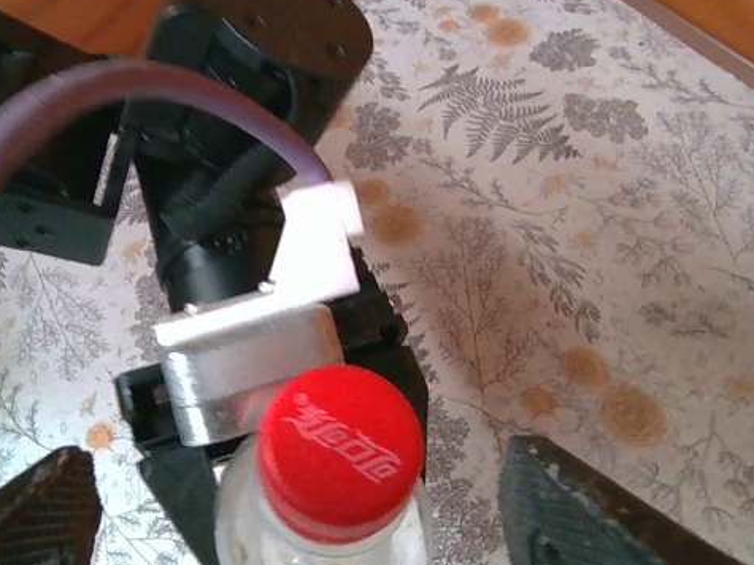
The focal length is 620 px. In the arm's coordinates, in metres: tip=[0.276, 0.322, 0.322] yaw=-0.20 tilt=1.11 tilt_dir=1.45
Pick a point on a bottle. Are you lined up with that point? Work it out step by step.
Bottle: pixel (323, 507)
Spot straight below the gripper: (308, 483)
Error right in the image ≈ 0.003 m
Error up in the image ≈ -0.004 m
Image right, in the arm's axes = (cos(yaw), sin(yaw)) = (cos(-0.20), sin(-0.20)) = (0.980, -0.199)
Image up, in the arm's axes = (-sin(yaw), cos(yaw)) = (0.199, 0.980)
Move = error right · image right + error up · image up = 0.003 · (0.980, -0.199) + (-0.004) · (0.199, 0.980) = (0.002, -0.005) m
Target = tip + move = (0.276, 0.322) + (0.002, -0.005) = (0.278, 0.317) m
Length of the move = √(0.002² + (-0.005)²) = 0.005 m
Lined up (within 0.02 m)? 0.005 < 0.02, so yes
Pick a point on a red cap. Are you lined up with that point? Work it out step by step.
Red cap: pixel (340, 443)
Spot straight below the gripper: (308, 483)
Error right in the image ≈ 0.006 m
Error up in the image ≈ 0.006 m
Image right, in the arm's axes = (cos(yaw), sin(yaw)) = (cos(-0.20), sin(-0.20)) = (0.980, -0.199)
Image up, in the arm's axes = (-sin(yaw), cos(yaw)) = (0.199, 0.980)
Move = error right · image right + error up · image up = 0.006 · (0.980, -0.199) + 0.006 · (0.199, 0.980) = (0.007, 0.005) m
Target = tip + move = (0.276, 0.322) + (0.007, 0.005) = (0.283, 0.327) m
Length of the move = √(0.007² + 0.005²) = 0.009 m
Lined up (within 0.02 m)? 0.009 < 0.02, so yes
